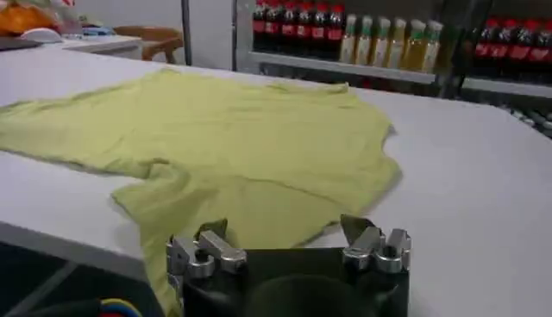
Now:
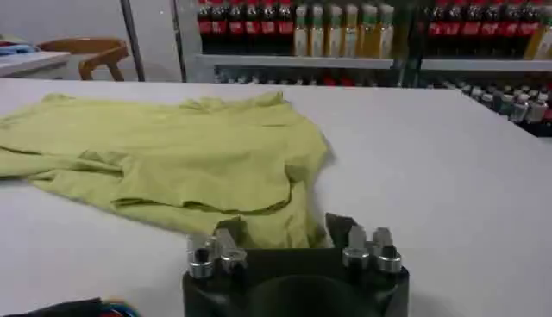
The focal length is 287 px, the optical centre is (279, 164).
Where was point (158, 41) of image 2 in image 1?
[209, 36]
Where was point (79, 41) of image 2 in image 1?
[141, 29]
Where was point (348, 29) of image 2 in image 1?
[394, 42]
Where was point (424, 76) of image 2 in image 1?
[465, 94]
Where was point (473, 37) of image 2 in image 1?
[520, 61]
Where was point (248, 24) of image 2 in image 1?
[300, 28]
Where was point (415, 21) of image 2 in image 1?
[462, 41]
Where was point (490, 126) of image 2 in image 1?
[526, 139]
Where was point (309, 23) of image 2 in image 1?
[357, 32]
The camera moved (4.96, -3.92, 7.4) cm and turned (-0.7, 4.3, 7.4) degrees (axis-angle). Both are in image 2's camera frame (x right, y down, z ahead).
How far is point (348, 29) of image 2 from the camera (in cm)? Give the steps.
In image 1: (394, 42)
Lens distortion: small
With the camera's turn undone = (394, 42) rotated by (0.7, -4.3, -7.4) degrees = (354, 29)
Disparity in x = 354 - 348 = 6 px, too small to triangulate
Depth by eye: about 118.9 cm
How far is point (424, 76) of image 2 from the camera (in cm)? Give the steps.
In image 1: (465, 94)
Lens distortion: small
With the camera's turn undone = (465, 94) rotated by (0.7, -4.3, -7.4) degrees = (426, 72)
Disparity in y = 72 - 76 = -4 px, too small to triangulate
Depth by eye: about 138.9 cm
